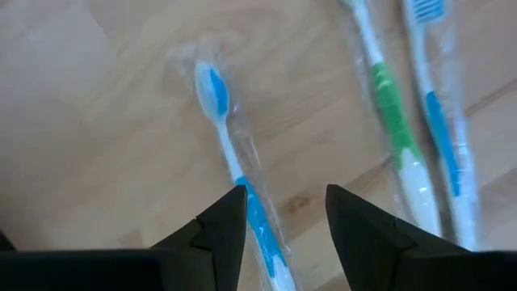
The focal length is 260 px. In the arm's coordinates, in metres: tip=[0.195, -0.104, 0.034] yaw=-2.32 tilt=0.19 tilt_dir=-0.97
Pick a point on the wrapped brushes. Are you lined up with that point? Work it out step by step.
Wrapped brushes: at (234, 162)
Spot straight below the gripper: (274, 168)
Offset right in the picture ~ -0.023 m
Offset up in the picture ~ 0.004 m
Picture right, in the arm's axes = (cos(yaw), sin(yaw)) = (cos(-2.32), sin(-2.32)) = (-0.681, -0.732)
Picture up, in the arm's axes = (-sin(yaw), cos(yaw)) = (0.732, -0.681)
Move = offset right * picture right + offset up * picture up = -0.023 * (-0.681, -0.732) + 0.004 * (0.732, -0.681) = (0.019, 0.014) m
Target = tip + move = (0.195, -0.104) + (0.019, 0.014) = (0.214, -0.090) m
Length of the move = sqrt(0.019**2 + 0.014**2) = 0.024 m
Lined up (within 0.02 m)? 0.024 >= 0.02, so no
